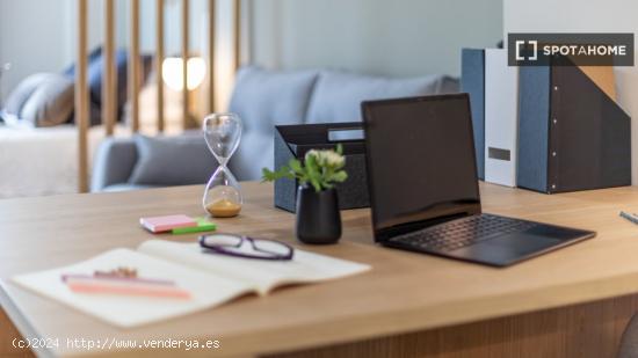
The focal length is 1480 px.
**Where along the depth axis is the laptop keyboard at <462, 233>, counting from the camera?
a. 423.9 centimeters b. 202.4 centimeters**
b.

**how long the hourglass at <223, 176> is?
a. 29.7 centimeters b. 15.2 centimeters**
b.

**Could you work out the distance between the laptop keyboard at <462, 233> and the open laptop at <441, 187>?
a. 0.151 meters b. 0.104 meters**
b.

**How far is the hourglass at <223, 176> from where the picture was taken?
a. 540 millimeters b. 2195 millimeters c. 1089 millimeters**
b.

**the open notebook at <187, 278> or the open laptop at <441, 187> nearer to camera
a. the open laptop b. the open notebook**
b.

